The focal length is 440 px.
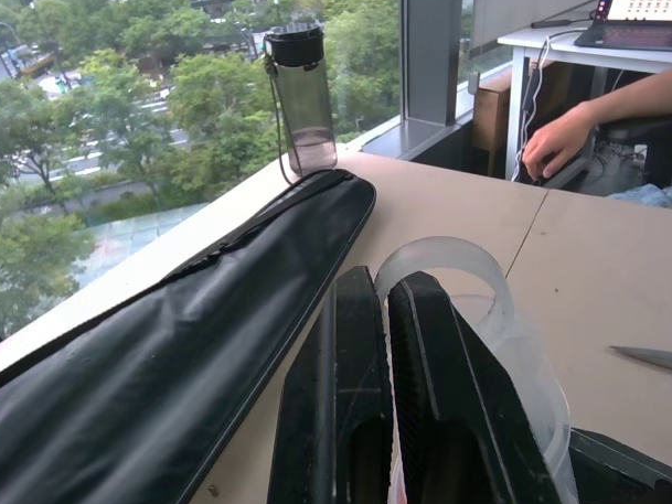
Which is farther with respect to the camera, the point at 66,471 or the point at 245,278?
the point at 245,278

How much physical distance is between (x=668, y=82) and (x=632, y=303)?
2.123ft

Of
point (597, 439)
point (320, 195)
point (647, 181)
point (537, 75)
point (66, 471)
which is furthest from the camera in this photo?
point (537, 75)

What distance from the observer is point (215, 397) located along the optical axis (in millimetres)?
305

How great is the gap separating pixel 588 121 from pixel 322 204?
610mm

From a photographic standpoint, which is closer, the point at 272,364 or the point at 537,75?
the point at 272,364

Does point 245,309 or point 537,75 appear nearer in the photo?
point 245,309

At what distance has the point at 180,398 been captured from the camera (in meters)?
0.302

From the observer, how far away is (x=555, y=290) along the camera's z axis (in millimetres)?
390

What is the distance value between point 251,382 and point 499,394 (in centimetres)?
27.7

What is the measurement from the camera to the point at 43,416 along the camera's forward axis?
0.291 meters

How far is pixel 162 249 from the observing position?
1.478 ft

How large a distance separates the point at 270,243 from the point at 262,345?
0.111 m

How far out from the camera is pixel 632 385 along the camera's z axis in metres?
0.309

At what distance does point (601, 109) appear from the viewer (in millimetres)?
798

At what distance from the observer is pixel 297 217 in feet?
1.462

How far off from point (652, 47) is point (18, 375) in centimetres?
125.7

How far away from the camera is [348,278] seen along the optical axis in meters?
0.089

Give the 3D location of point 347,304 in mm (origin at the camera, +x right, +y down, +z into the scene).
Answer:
(2, 9, 78)

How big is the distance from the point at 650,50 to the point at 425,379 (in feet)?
3.992

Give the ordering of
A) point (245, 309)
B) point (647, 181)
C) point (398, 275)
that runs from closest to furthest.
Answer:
1. point (398, 275)
2. point (245, 309)
3. point (647, 181)

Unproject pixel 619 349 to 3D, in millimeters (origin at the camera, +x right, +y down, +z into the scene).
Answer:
(220, 75, 334)

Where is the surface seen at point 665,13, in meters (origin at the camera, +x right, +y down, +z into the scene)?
(0.796, -0.577, 1.049)
